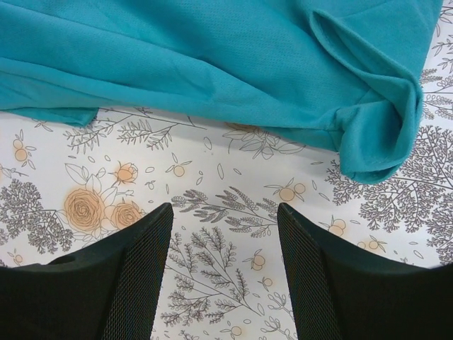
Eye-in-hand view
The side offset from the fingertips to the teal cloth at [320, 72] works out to 62mm to the right.
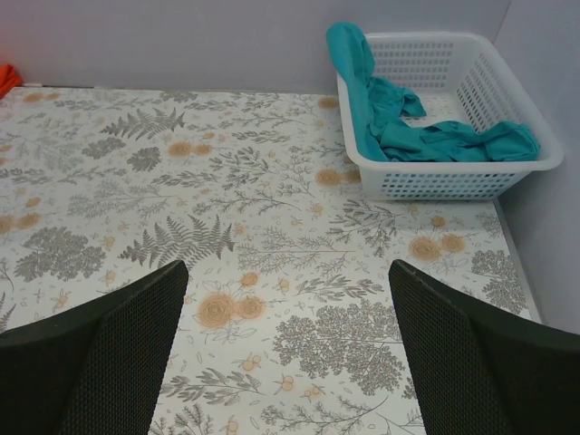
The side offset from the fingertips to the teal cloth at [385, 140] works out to 144mm to the right.
